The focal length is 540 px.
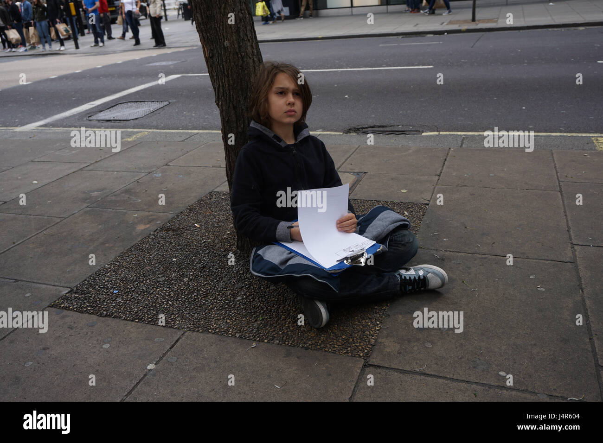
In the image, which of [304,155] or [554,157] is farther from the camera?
[554,157]

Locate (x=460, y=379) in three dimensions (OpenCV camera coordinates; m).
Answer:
(0.74, 0.73, 2.50)

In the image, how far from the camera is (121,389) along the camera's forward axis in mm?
2592

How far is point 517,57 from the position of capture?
10.5 meters

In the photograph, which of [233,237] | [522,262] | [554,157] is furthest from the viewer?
[554,157]

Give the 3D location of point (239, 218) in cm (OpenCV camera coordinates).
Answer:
(-37, -2, 318)

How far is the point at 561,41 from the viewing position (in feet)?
39.0

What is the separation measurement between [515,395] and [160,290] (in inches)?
86.0

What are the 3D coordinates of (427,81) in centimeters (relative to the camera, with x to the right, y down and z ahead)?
(216, -239, 921)

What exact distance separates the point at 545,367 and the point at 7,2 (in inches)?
1074

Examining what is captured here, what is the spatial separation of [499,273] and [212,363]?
1.86 m

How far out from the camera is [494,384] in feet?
8.05

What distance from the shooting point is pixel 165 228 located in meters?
4.45

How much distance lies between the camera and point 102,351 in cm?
289

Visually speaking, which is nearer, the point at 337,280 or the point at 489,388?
the point at 489,388

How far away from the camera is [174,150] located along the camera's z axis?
22.3ft

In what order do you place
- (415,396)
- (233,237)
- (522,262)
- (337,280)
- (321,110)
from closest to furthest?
(415,396) → (337,280) → (522,262) → (233,237) → (321,110)

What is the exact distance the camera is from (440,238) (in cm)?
390

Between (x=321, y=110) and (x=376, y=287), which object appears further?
(x=321, y=110)

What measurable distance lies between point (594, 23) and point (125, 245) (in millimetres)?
14083

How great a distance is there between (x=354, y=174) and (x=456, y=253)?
6.40 ft

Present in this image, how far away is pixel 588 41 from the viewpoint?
459 inches
